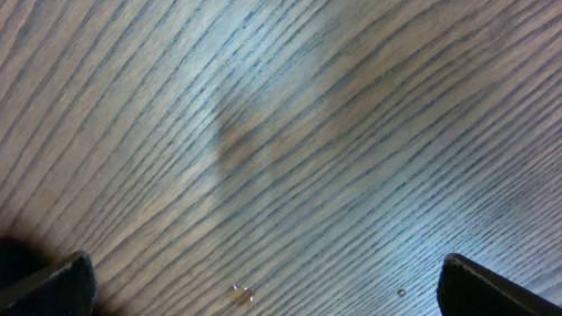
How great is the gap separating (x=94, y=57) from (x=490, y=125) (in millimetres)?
194

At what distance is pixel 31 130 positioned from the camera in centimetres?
18.8

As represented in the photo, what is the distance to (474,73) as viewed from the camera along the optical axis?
16.3 cm

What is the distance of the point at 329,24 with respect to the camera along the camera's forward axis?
0.529 feet

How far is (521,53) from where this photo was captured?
159mm

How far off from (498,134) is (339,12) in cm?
9.2

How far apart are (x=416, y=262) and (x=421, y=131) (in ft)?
0.226

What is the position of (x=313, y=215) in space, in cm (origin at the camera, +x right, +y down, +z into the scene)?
(1.6, 2.9, 18.8)

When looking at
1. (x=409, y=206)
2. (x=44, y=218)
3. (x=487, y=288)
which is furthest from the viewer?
(x=44, y=218)

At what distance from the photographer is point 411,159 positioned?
0.576 ft

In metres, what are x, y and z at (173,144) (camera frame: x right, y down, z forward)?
(-0.056, -0.007, 0.183)

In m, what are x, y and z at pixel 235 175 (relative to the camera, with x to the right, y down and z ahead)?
(-0.024, 0.009, 0.185)

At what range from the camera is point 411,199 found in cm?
18.1

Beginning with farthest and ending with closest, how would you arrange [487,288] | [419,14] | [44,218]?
[44,218]
[419,14]
[487,288]

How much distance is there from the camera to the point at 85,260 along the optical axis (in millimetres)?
91

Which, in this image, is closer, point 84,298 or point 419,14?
point 84,298

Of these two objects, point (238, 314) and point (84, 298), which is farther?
point (238, 314)

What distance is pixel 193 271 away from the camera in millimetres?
203

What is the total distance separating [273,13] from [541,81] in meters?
0.123

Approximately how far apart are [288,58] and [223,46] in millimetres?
32

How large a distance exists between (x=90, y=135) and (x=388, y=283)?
17.6 centimetres

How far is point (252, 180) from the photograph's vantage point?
185 mm
